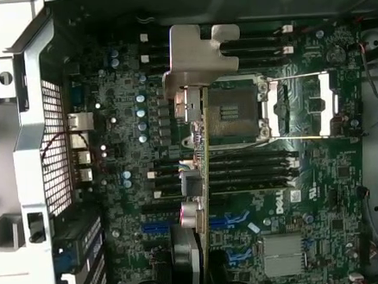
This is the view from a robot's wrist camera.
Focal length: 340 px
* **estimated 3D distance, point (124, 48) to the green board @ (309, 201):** 25.5 centimetres.
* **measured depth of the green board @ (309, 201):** 37.5 centimetres.
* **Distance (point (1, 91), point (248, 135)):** 23.9 centimetres.
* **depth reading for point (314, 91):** 36.8 centimetres.
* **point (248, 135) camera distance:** 36.4 centimetres.
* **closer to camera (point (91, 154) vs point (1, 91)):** Point (1, 91).
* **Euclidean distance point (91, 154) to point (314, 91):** 24.1 centimetres.
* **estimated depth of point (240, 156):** 36.4 centimetres.
